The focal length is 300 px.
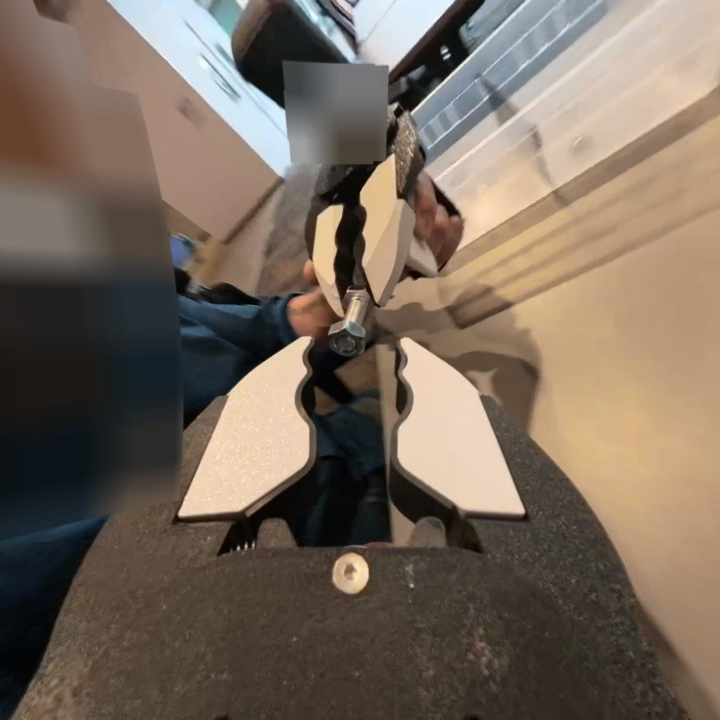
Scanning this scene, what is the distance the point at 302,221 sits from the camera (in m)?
3.503

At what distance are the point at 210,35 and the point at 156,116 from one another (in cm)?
157.1

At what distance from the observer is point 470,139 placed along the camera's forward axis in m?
0.449

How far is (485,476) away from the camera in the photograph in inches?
2.72

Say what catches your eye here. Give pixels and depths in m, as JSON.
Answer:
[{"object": "nut", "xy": [346, 340], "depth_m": 0.140}]

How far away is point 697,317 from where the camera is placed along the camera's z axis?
0.204 metres

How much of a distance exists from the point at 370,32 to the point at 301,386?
279.9cm

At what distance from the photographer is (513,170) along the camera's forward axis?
0.307 metres

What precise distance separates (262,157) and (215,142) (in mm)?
671

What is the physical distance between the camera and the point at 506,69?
0.393 m

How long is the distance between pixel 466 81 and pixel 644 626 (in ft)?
1.850

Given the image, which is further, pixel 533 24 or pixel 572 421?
pixel 533 24

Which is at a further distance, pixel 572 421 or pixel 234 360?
pixel 234 360

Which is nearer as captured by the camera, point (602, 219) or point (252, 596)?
point (252, 596)

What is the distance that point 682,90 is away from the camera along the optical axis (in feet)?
0.857

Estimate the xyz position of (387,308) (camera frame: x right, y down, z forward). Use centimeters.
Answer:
(4.0, -7.4, 42.9)

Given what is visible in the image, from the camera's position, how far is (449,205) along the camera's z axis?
23.8 cm

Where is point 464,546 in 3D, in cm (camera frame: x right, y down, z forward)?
(2.3, 4.1, 6.6)
